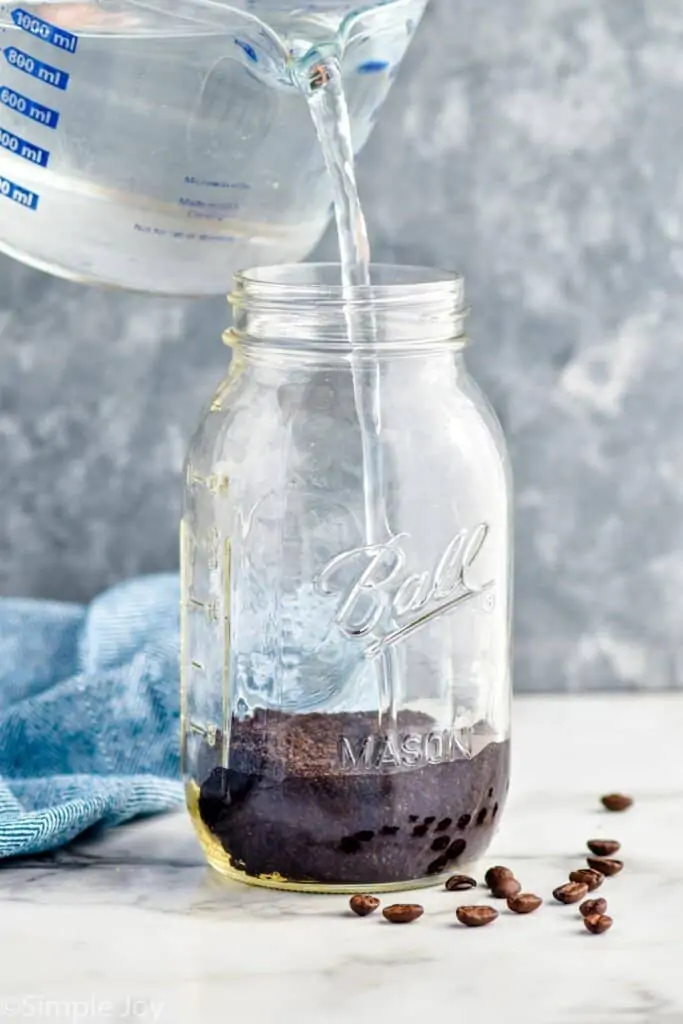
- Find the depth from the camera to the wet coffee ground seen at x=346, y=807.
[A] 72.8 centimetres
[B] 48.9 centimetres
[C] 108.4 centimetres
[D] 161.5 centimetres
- [A] 72.8 centimetres
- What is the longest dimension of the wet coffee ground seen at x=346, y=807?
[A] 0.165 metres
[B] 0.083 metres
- [B] 0.083 metres
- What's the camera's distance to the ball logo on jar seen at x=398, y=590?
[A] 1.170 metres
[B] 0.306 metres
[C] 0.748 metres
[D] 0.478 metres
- [C] 0.748 metres
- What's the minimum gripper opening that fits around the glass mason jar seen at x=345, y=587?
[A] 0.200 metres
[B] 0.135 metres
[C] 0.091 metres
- [C] 0.091 metres
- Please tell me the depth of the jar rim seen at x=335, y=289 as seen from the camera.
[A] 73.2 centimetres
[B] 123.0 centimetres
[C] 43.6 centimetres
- [A] 73.2 centimetres
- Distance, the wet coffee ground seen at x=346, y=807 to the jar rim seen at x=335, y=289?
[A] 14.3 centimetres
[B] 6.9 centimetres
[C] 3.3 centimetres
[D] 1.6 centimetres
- [A] 14.3 centimetres
